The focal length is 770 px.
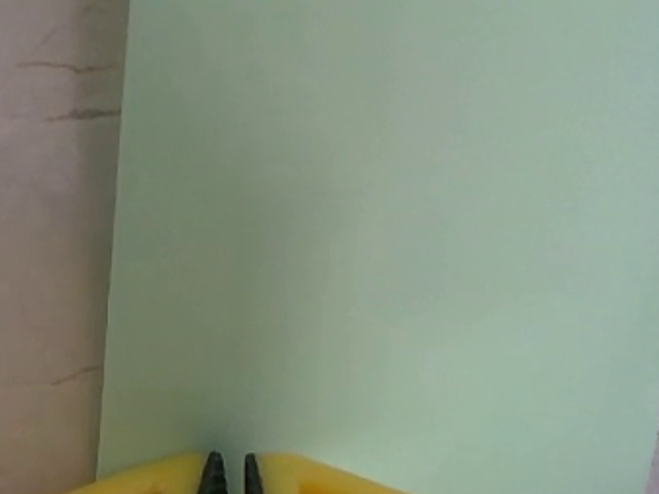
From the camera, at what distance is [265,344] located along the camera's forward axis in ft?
0.303

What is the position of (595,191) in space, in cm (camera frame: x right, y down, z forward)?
(3.9, -0.8, 12.0)

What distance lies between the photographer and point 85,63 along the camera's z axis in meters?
0.068

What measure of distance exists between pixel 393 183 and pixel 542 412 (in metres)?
0.055

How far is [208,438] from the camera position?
0.302ft

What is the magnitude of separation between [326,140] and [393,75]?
1.1 cm

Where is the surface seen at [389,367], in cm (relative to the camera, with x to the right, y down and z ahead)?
(0.8, 1.6, 10.6)

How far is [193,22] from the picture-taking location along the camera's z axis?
0.074m

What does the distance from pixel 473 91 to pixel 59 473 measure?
67 millimetres

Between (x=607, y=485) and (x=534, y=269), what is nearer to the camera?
(x=534, y=269)

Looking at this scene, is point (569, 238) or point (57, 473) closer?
point (57, 473)

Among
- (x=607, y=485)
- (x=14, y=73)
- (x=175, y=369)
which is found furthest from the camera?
(x=607, y=485)

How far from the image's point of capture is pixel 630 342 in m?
0.139

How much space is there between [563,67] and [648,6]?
0.059 feet

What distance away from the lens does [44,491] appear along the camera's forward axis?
3.15 inches

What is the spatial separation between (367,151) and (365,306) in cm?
2.0

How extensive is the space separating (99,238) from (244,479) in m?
0.039

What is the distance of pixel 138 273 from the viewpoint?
79 millimetres

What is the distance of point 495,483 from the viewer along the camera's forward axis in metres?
0.129

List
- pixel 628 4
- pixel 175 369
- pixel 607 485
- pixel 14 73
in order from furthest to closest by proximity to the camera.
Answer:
pixel 607 485 > pixel 628 4 > pixel 175 369 > pixel 14 73

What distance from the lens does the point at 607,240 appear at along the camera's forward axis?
0.126 meters

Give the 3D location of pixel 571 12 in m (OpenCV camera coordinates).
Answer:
(0.032, -0.031, 0.105)

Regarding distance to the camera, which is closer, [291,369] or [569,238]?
[291,369]
